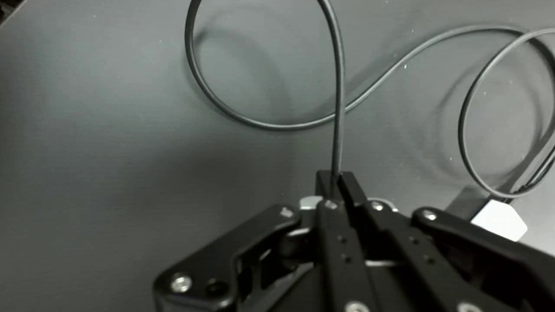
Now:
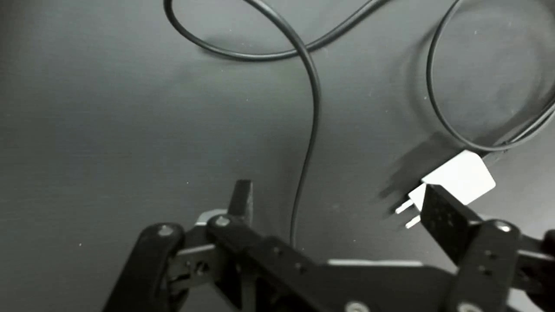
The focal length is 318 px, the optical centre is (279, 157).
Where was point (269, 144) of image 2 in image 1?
hidden
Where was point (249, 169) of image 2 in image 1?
hidden
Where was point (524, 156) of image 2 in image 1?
[537, 194]
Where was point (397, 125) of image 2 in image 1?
[429, 186]
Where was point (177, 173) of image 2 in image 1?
hidden
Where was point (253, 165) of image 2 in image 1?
hidden
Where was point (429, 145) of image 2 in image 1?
[459, 200]
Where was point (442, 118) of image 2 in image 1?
[469, 174]
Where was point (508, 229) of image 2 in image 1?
on the gripper
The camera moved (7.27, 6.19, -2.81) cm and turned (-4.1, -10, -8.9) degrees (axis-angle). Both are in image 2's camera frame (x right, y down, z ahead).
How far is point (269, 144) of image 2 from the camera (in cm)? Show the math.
Match in image 1: hidden, so can't triangulate
Depth by eye ≈ 29.4 cm
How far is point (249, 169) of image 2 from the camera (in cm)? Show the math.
Match in image 1: hidden, so can't triangulate
Depth by eye ≈ 30.0 cm
